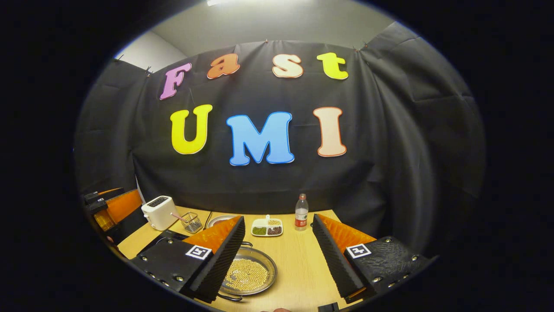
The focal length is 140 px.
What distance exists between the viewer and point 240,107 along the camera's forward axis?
0.696 metres

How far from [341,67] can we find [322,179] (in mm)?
846

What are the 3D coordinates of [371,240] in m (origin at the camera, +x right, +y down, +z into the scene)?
(0.076, 0.075, 0.074)

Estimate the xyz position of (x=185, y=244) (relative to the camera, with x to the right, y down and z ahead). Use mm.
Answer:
(-65, 68, 63)

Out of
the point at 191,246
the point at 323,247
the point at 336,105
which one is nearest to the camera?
the point at 191,246

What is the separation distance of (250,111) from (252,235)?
2.382ft

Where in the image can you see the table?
(298, 268)

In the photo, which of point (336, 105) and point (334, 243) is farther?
point (336, 105)

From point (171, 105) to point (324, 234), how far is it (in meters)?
1.064

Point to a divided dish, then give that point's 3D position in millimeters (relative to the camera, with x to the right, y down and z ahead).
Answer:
(267,227), at (-51, 392, 624)

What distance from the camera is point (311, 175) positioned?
736 mm

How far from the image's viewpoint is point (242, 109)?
69.8 cm

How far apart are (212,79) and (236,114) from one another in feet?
1.151

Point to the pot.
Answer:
(249, 273)

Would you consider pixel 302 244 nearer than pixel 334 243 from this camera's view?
No

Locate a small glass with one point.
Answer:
(190, 222)

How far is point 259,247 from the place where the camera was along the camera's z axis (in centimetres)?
49.0

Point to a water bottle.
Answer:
(301, 212)

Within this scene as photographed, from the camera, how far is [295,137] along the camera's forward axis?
71.4 cm

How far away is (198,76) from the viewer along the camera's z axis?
0.654 meters

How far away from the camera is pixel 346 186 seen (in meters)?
0.738

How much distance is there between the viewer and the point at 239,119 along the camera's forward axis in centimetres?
70.3
